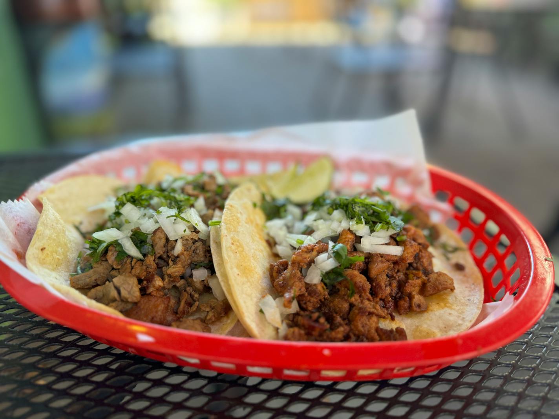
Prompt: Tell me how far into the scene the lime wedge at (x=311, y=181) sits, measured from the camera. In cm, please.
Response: About 30.4 centimeters.

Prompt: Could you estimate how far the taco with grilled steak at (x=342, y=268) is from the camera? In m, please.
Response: It's roughly 0.226 meters from the lens.

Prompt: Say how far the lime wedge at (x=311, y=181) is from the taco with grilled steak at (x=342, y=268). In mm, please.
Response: Roughly 88 millimeters in a straight line.

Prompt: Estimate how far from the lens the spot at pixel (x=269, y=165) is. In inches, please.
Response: About 13.2 inches from the camera.

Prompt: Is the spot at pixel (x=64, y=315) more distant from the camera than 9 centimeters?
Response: yes

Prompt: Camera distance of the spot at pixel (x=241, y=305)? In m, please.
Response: It's about 0.204 meters away.

